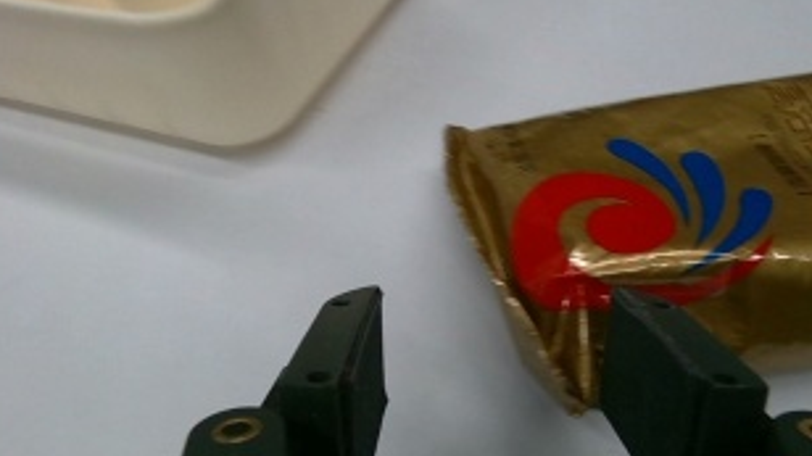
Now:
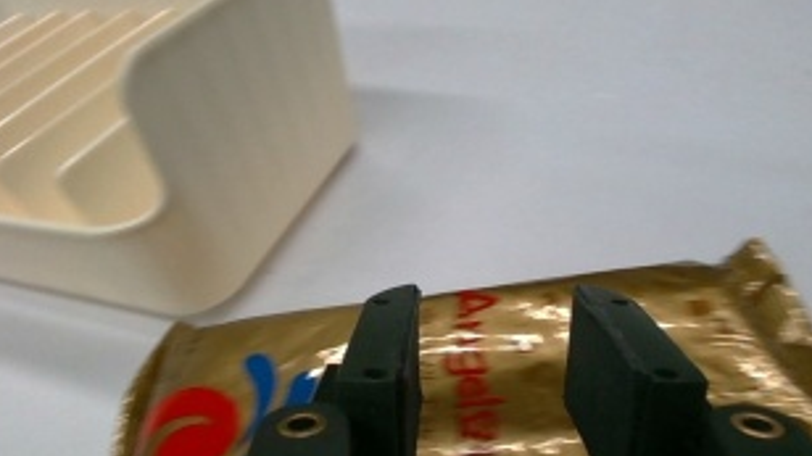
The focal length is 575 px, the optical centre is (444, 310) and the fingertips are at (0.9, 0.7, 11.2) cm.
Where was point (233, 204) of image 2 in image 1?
[294, 14]
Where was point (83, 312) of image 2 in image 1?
[107, 142]
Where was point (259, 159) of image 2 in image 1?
out of view
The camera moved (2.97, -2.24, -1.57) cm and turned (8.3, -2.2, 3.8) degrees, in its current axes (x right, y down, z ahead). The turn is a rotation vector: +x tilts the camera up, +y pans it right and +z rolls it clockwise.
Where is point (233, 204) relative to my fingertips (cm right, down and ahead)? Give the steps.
Same point in image 1: (294, 14)
Lens distortion: small
With the camera's turn undone = (294, 14) rotated by (-8.3, 2.2, -3.8) degrees = (310, 124)
Disparity in y = 124 - 204 = -80 px
Pixels from centre = 124 - 310 = -186 px
Depth = (focal length · move down - pixels from centre · move ahead) / disparity = (575 · (-2.24) - (-186) · (-1.57)) / (-80) = (-1288 - 292.02) / (-80) = -1580.02 / (-80) = 19.8 cm
Right of the camera = (x - centre x) · depth / focal length = (233 - 444) · 19.8 / 575 = -7.3 cm
Down from the camera = (y - centre y) · depth / focal length = (204 - 310) · 19.8 / 575 = -3.7 cm
From the fingertips = (right, down, depth) - fingertips = (-7.3, -3.7, 19.8) - (0.9, 0.7, 11.2) = (-8.2, -4.4, 8.6) cm
Between the fingers? no
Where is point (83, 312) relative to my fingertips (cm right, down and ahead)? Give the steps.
Same point in image 1: (107, 142)
Lens distortion: small
With the camera's turn undone = (107, 142) rotated by (-8.3, 2.2, -3.8) degrees = (138, 252)
Disparity in y = 252 - 312 = -60 px
Pixels from centre = 252 - 310 = -58 px
Depth = (focal length · move down - pixels from centre · move ahead) / disparity = (575 · (-2.24) - (-58) · (-1.57)) / (-60) = (-1288 - 91.06) / (-60) = -1379.06 / (-60) = 23.0 cm
Right of the camera ≈ -14.6 cm
Down from the camera ≈ 0.1 cm
From the fingertips = (right, down, depth) - fingertips = (-14.6, 0.1, 23.0) - (0.9, 0.7, 11.2) = (-15.5, -0.6, 11.8) cm
Between the fingers? no
